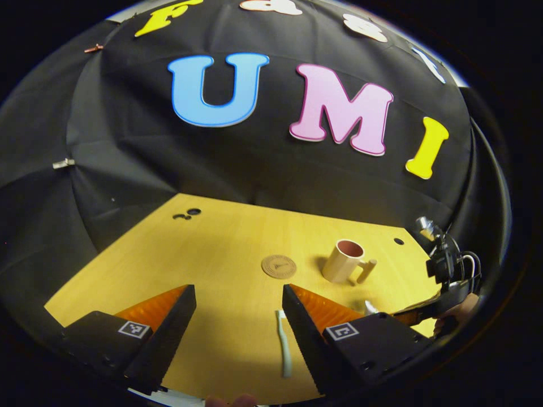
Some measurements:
1. Kindly provide the distance between the cup at <344, 261> and the toothbrush at <283, 342>. (in millimeters) A rough figure will do.
about 241 mm
2. From where the camera is, is the coaster at <278, 266> the more distant one compared to the spot at pixel <378, 244>? Return a boolean.
false
3. Which sits closer to the camera, the spot at pixel <149, 169> or the cup at <344, 261>, in this frame?
the cup at <344, 261>
4. What's the spatial distance between the spot at pixel <149, 169> and the coaster at <278, 266> in millimeters? A rough figure will do.
about 631 mm
5. Camera distance of the toothbrush at <283, 342> in millimeters? A rough figure will do.
about 238 mm
